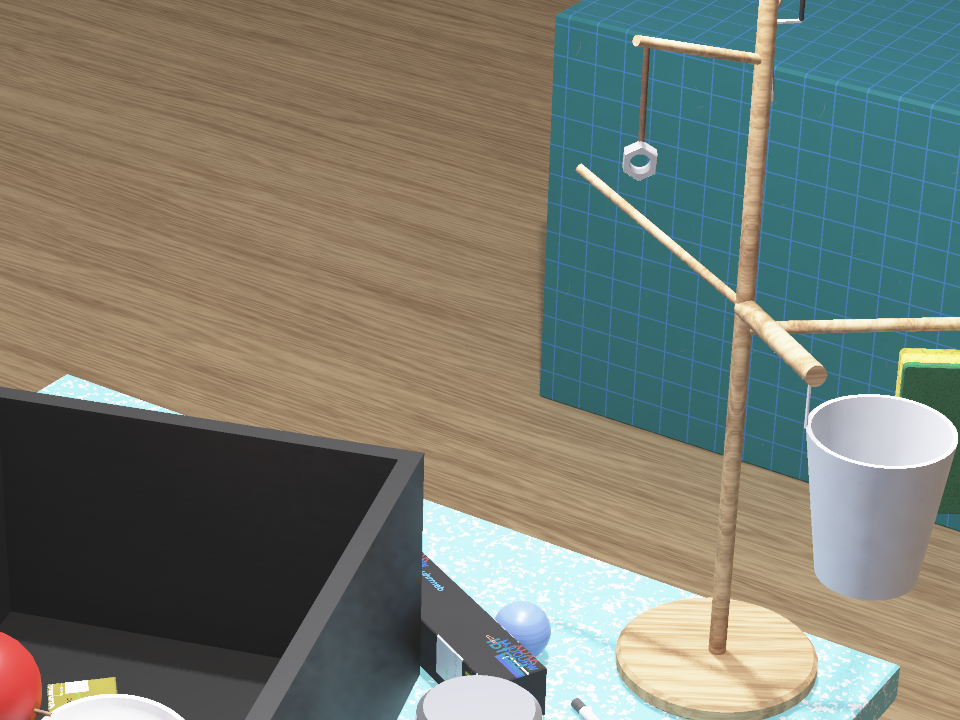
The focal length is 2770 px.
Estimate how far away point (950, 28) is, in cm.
327.3
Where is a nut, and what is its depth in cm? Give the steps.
Pixel: (640, 171)
Edges: (640, 142), (640, 179)
Apparent size = 179 − 142 = 37 px
Actual size ≈ 2.3 cm
Distance from the camera = focal length × actual size / apparent size = 2770 × 2.3 / 37 = 172.2 cm
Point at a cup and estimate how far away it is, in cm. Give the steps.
Pixel: (875, 501)
Edges: (836, 592), (892, 396)
Apparent size = √((892 − 836)² + (592 − 396)²) = 204 px
Actual size ≈ 12.5 cm
Distance from the camera = focal length × actual size / apparent size = 2770 × 12.5 / 204 = 169.7 cm
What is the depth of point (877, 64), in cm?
316.5
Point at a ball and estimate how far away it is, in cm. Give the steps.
Pixel: (526, 625)
Edges: (507, 604), (547, 642)
Apparent size = √((547 − 507)² + (642 − 604)²) = 55 px
Actual size ≈ 3.7 cm
Distance from the camera = focal length × actual size / apparent size = 2770 × 3.7 / 55 = 186.3 cm
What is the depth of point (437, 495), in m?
3.306
